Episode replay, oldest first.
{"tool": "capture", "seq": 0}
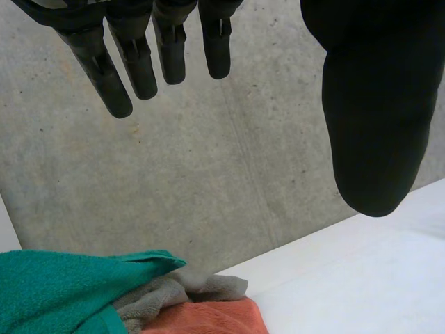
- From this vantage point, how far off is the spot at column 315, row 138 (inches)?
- Roughly 29.3 in.
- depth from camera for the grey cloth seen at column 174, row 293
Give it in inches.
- Roughly 14.8 in.
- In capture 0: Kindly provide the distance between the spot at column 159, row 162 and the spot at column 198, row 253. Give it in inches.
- Roughly 9.8 in.
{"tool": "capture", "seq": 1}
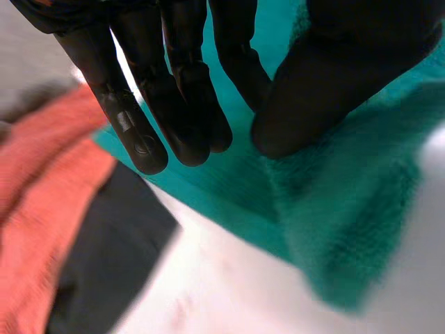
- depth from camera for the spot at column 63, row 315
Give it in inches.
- Roughly 8.1 in.
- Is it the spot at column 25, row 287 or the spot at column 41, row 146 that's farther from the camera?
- The spot at column 41, row 146.
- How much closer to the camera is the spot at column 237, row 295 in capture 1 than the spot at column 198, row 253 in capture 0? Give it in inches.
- 19.9 in.
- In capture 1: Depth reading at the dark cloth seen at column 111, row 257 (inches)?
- Roughly 8.4 in.
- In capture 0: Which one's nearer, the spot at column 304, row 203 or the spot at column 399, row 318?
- The spot at column 399, row 318.
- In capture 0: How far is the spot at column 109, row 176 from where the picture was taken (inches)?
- Roughly 25.5 in.
